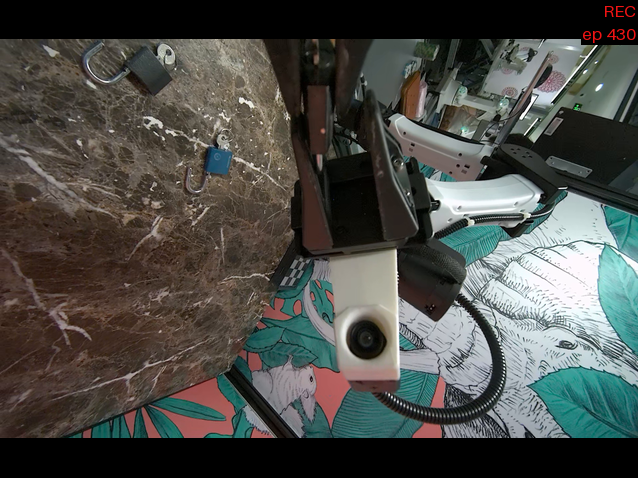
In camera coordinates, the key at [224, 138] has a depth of 33.9 cm.
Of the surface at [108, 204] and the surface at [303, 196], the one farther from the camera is the surface at [108, 204].
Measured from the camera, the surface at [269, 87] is 37.0 cm away.
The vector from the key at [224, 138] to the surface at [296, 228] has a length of 24.5 cm.
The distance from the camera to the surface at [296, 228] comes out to 17.5 cm.
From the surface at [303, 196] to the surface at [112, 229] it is 30.0 cm.
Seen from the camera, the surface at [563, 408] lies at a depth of 51.9 cm.
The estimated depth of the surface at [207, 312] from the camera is 50.3 cm.
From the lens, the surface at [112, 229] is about 28.0 cm away.
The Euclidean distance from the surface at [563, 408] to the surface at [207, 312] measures 84.5 cm.
